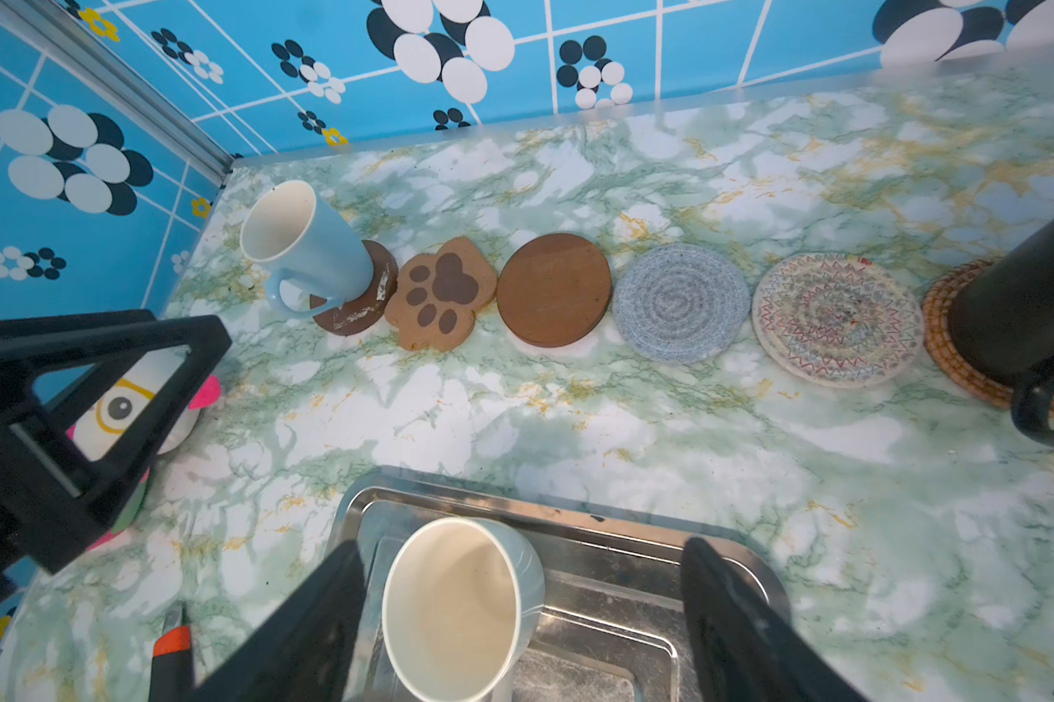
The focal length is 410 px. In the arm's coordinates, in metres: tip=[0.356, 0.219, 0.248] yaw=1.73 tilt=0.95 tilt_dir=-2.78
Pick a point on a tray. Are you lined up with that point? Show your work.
Tray: at (599, 522)
Going straight down, the gripper lands at: (599, 553)
Offset right in the image ~ 0.001 m
Offset up in the image ~ 0.020 m
Image right, in the arm's axes = (cos(yaw), sin(yaw)) = (cos(1.73), sin(1.73)) = (-0.159, 0.987)
Image up, in the arm's axes = (-sin(yaw), cos(yaw)) = (-0.987, -0.159)
Move = offset right * image right + offset up * image up = 0.001 * (-0.159, 0.987) + 0.020 * (-0.987, -0.159) = (-0.020, -0.002) m
Goal = tip + move = (0.356, 0.219) + (-0.020, -0.002) = (0.336, 0.217) m
Distance to move = sqrt((-0.020)**2 + (-0.002)**2) = 0.02010 m
Lined up (within 0.02 m)? 0.02010 >= 0.02, so no
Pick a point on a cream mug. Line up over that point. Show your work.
Cream mug: at (453, 604)
Going straight down, the gripper lands at: (599, 553)
Offset right in the image ~ -0.097 m
Offset up in the image ~ -0.030 m
Image right, in the arm's axes = (cos(yaw), sin(yaw)) = (cos(1.73), sin(1.73)) = (-0.159, 0.987)
Image up, in the arm's axes = (-sin(yaw), cos(yaw)) = (-0.987, -0.159)
Move = offset right * image right + offset up * image up = -0.097 * (-0.159, 0.987) + (-0.030) * (-0.987, -0.159) = (0.045, -0.091) m
Goal = tip + move = (0.356, 0.219) + (0.045, -0.091) = (0.401, 0.128) m
Distance to move = sqrt(0.045**2 + (-0.091)**2) = 0.102 m
Lined up already (within 0.02 m)? 0.102 >= 0.02, so no
